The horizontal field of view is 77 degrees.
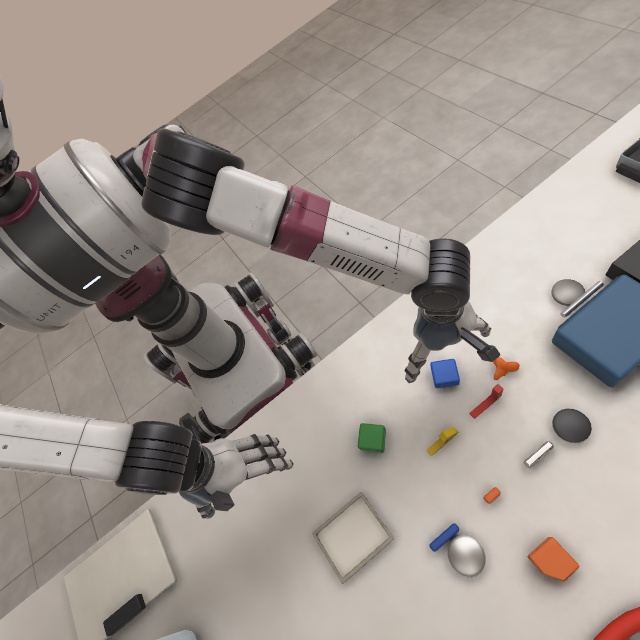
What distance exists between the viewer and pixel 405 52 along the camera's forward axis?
8.651 ft

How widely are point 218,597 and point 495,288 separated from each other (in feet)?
2.739

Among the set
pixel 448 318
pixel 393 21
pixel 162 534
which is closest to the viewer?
pixel 448 318

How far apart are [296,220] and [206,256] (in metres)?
1.968

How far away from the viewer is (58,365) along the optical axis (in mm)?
2211

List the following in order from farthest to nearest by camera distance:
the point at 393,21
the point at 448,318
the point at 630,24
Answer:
the point at 393,21 > the point at 630,24 > the point at 448,318

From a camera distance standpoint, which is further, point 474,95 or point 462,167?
point 474,95

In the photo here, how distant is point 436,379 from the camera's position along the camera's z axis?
799 mm

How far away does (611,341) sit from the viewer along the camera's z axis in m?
0.716

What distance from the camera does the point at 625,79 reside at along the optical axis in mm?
2023

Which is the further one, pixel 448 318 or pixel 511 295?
pixel 511 295

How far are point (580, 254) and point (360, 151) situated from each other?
1708 mm

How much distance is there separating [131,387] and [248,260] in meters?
0.874

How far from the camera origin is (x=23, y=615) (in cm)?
84.4

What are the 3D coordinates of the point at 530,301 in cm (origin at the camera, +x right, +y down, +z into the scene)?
(44.4, -3.9, 85.0)

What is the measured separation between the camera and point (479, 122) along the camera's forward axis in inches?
85.29

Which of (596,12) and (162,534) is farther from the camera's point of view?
(596,12)

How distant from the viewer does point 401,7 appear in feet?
9.503

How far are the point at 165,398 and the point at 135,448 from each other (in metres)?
1.584

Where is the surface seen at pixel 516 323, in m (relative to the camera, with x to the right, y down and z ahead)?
(0.408, 0.007, 0.837)

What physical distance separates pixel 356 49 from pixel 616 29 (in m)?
1.526

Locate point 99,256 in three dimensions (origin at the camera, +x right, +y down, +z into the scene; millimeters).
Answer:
(-368, -106, 672)

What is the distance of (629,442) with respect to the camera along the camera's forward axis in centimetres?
68.8
